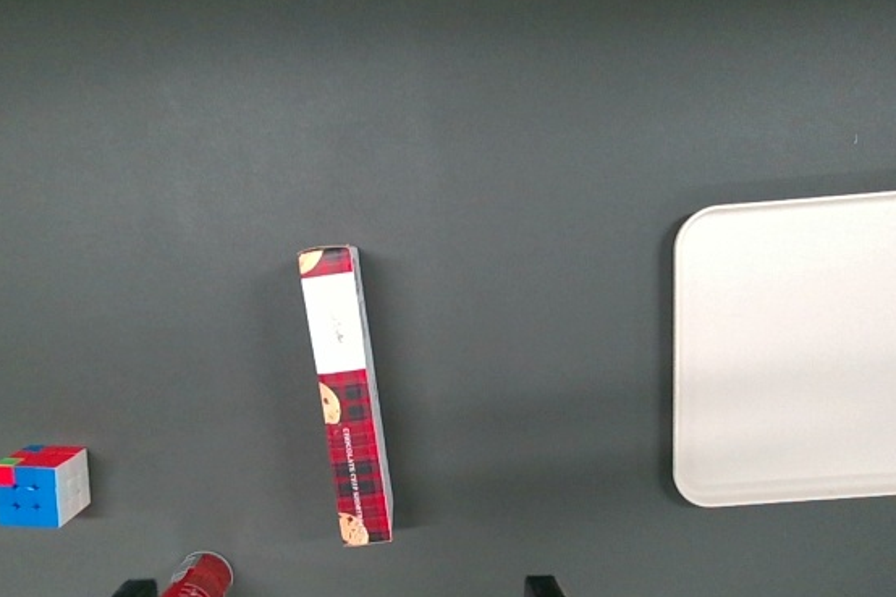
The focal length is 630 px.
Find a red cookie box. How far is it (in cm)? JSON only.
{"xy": [348, 395], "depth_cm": 47.2}
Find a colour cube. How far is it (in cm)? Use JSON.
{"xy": [41, 486], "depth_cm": 51.9}
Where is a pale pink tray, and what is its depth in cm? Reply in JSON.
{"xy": [791, 355], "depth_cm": 54.1}
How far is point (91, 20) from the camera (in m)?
0.50
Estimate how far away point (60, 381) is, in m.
0.56
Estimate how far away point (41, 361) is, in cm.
55.1
